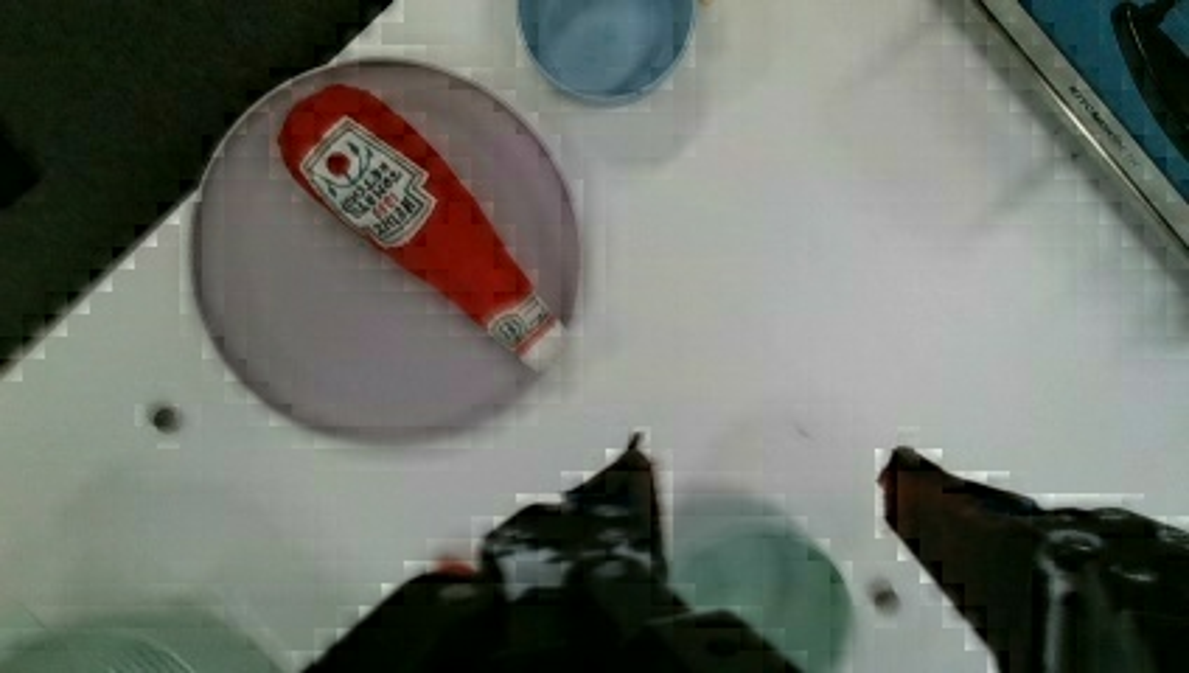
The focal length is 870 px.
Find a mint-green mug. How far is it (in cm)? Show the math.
Location: (764, 581)
Opposite edges: (673, 518), (850, 625)
Size in the image = √((850 − 673)² + (625 − 518)²) = 207 px
Actual size ≈ 14.0 cm
Distance = focal length × actual size ÷ size in the image = 870 × 14.0 ÷ 207 = 58.8 cm
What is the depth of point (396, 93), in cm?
57.1
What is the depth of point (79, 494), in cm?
58.7
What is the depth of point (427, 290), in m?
0.58
